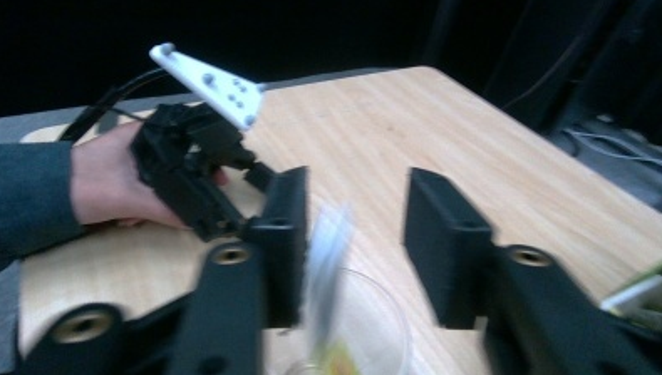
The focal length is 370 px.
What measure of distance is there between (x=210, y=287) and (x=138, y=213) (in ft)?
0.801

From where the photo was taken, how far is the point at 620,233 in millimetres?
397

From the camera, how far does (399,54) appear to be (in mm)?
1561

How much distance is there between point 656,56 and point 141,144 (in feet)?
7.298

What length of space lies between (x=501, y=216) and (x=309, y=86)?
0.321 m

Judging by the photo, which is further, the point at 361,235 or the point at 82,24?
the point at 82,24

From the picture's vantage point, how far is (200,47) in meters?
1.104

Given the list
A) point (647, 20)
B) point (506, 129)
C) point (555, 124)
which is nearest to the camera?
point (506, 129)

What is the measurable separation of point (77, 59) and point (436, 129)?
0.999 m

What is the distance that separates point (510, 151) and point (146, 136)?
1.439 feet

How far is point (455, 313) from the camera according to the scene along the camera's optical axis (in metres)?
0.078

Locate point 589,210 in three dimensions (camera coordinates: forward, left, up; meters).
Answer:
(0.418, -0.292, -0.025)

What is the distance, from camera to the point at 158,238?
303 millimetres

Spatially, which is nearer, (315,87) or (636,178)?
(315,87)

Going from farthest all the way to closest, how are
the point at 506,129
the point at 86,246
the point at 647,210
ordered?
the point at 506,129, the point at 647,210, the point at 86,246

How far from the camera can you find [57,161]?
0.842ft

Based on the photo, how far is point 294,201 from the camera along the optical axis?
0.082 metres

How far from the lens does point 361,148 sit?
44.3cm

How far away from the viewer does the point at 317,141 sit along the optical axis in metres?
0.440

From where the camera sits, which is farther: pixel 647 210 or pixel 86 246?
pixel 647 210

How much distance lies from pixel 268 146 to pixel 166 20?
830mm

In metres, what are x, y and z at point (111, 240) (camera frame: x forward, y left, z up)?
(0.294, 0.181, -0.043)

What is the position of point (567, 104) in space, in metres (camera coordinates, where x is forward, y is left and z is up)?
(1.470, -0.945, 0.333)
